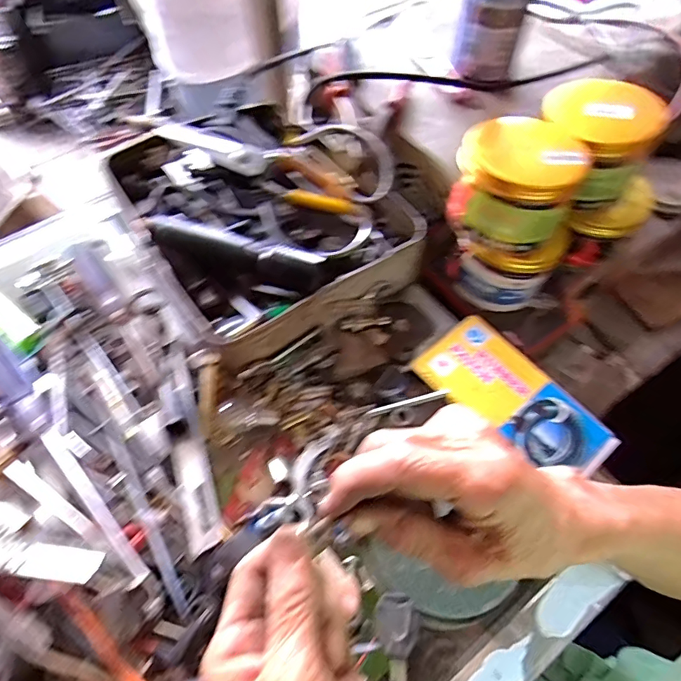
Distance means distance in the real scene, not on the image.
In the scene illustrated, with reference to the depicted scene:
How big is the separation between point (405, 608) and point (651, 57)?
61.3 cm

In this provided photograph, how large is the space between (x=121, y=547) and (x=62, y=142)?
2.118 metres

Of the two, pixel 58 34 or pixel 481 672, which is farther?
pixel 58 34

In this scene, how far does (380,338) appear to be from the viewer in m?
0.389

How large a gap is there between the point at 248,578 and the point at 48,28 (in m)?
2.353

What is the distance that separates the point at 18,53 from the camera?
1.801m

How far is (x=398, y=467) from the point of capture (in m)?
0.194

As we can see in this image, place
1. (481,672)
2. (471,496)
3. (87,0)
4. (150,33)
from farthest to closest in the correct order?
(87,0) > (150,33) > (481,672) > (471,496)

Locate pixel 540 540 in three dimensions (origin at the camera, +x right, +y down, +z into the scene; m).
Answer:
(0.088, 0.088, 0.210)

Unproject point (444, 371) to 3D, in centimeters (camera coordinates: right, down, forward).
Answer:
(8.0, 2.4, 36.7)

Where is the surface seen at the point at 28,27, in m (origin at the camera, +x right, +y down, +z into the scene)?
(-1.184, -1.189, 1.809)

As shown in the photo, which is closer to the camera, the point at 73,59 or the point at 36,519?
the point at 36,519

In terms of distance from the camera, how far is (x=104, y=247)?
0.446 m

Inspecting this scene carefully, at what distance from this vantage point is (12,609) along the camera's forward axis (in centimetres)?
27.0

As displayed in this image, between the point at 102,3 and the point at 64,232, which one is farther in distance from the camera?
the point at 102,3

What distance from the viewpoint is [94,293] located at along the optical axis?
1.325 ft

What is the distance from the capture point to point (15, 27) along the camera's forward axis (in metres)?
1.887

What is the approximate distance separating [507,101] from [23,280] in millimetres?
470

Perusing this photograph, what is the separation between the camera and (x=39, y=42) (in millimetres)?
1856

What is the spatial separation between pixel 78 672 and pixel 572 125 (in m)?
0.504

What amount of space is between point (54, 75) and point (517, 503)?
241.2 cm

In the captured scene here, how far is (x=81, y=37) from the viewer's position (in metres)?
1.916

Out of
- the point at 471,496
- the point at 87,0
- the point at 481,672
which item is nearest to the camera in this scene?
the point at 471,496
